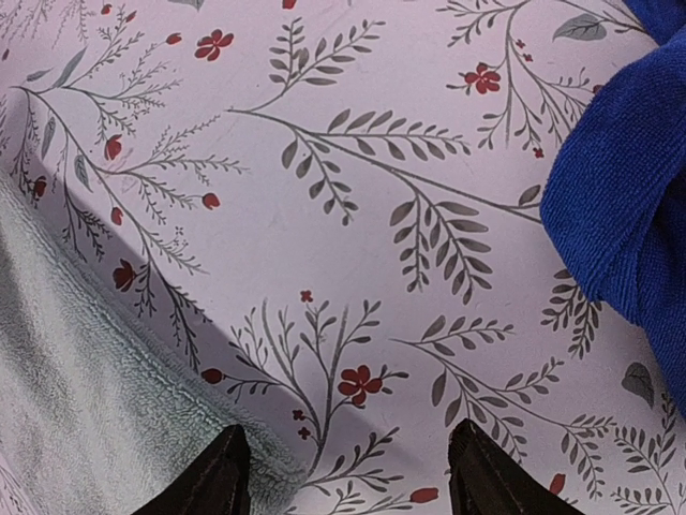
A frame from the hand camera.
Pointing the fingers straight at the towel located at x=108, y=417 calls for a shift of 8.6 centimetres left and 1.0 centimetres down.
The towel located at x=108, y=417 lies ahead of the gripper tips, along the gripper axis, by 0.7 centimetres.
